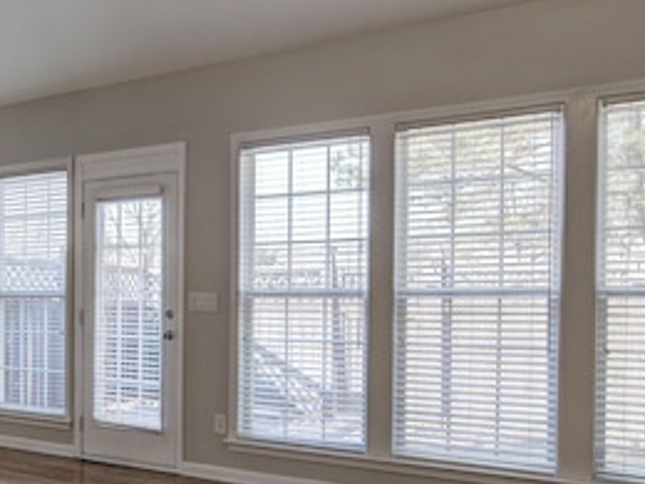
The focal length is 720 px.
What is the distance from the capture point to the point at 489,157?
424 centimetres

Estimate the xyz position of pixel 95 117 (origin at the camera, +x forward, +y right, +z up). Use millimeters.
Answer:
(5207, -1697, 922)

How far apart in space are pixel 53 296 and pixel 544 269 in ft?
11.1

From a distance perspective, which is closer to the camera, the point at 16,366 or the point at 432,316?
the point at 432,316

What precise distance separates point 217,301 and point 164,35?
68.8 inches

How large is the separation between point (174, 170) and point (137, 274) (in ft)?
2.55

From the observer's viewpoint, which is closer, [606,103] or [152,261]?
[606,103]

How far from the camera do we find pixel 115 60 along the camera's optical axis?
16.1 ft

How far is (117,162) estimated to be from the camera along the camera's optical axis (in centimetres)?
507

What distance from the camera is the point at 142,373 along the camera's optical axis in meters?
4.88

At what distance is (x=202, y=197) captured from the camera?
4816mm

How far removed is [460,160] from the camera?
14.1 feet

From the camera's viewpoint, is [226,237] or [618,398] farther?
[226,237]

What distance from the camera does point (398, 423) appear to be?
425cm

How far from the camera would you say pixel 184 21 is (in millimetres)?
4530

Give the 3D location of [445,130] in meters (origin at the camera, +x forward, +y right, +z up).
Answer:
(4.34, 0.63, 0.60)

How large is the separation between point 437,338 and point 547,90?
1.41 m

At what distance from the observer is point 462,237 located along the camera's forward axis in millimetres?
4251

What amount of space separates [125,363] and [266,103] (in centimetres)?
204

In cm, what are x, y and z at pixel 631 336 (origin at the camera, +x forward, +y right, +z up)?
(395, 147, -49)

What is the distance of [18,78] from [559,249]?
386 centimetres
